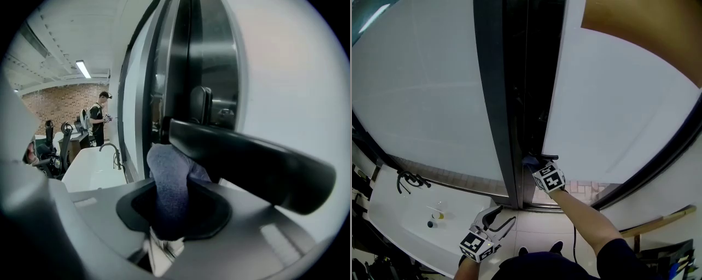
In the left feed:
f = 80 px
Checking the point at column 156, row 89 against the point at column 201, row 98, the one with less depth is the point at column 201, row 98.
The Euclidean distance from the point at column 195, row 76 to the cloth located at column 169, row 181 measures 5.3 in.
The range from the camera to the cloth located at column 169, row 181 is 3.3 in.
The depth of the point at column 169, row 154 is 3.9 in.
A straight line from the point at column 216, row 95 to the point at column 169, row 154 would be 3.5 in long.
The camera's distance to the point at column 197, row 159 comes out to 3.2 in.
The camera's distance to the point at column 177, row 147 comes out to 3.9 in.
